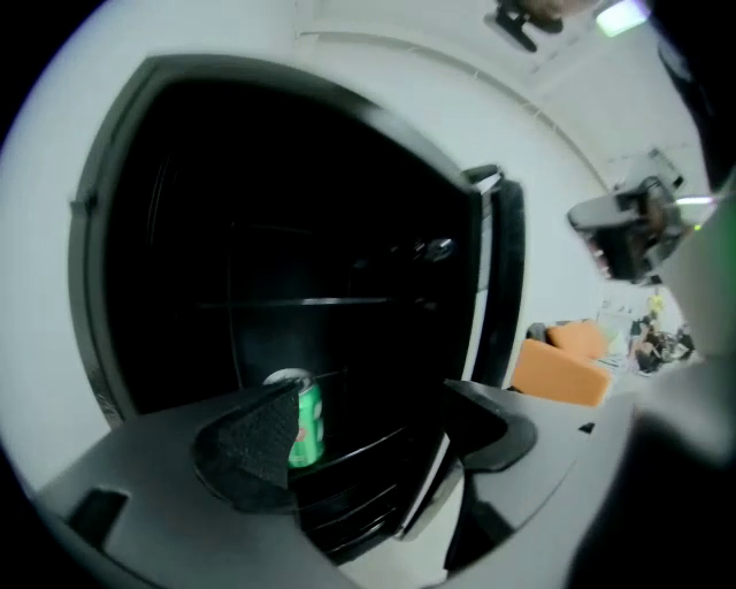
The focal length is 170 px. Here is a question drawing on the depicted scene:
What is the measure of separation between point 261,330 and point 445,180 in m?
0.42

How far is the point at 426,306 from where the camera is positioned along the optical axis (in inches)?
10.31

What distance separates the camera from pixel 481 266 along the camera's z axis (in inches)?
8.05

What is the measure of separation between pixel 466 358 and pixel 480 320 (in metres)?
0.06

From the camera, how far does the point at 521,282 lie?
18.7cm

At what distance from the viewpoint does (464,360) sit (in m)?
0.22

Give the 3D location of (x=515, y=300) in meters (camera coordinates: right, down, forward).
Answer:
(0.197, 0.008, 0.194)

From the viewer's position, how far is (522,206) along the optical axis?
17.1cm

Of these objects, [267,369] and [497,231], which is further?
[267,369]

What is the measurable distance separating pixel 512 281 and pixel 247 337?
1.579 feet

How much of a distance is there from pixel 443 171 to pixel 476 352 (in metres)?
0.25

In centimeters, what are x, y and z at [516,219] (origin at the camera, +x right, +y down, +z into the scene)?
(19.3, -9.9, 17.6)

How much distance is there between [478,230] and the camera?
19.6 cm

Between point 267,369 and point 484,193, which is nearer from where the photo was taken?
point 484,193

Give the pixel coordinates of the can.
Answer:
[307, 423]

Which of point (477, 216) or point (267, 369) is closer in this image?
point (477, 216)

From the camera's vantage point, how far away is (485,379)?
22.5 cm

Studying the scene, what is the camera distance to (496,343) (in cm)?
21.5
